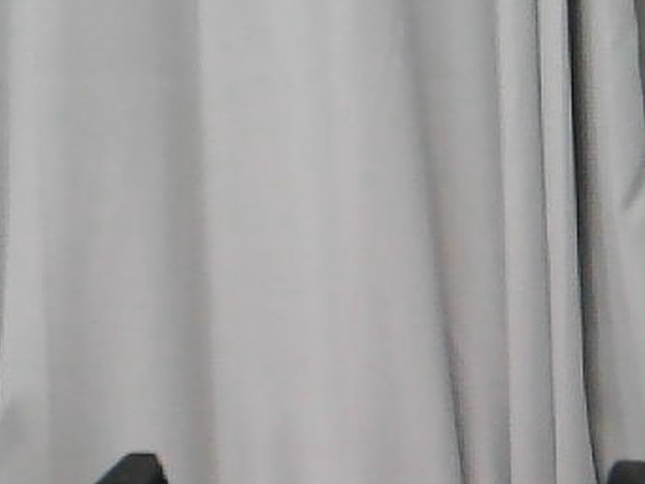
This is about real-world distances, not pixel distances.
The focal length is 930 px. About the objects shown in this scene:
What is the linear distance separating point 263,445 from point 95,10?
0.34 meters

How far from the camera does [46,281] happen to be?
0.67 m

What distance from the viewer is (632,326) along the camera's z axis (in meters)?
0.66

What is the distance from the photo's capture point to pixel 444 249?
70.7cm

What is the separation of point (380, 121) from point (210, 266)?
0.581 ft

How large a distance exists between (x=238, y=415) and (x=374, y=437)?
11.2 cm

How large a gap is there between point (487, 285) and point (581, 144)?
0.413 feet

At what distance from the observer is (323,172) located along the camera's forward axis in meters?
0.68

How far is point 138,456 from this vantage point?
0.11m

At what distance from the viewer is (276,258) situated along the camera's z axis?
0.72 metres

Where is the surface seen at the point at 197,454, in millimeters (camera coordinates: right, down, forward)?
(-96, 164, 721)

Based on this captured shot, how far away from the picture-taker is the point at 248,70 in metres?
0.71

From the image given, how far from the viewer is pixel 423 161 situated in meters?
0.68

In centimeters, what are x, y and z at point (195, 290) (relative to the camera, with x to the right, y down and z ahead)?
(-9.7, 3.8, 71.7)

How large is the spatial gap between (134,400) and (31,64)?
0.25 meters

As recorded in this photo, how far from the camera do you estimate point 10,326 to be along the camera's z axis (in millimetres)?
686

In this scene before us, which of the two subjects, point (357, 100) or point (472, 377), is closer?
point (357, 100)

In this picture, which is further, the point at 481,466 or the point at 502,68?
the point at 481,466

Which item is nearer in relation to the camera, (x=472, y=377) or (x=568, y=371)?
(x=568, y=371)

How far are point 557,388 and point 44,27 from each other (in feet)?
1.45

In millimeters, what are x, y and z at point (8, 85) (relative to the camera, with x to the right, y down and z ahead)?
(-220, -110, 679)
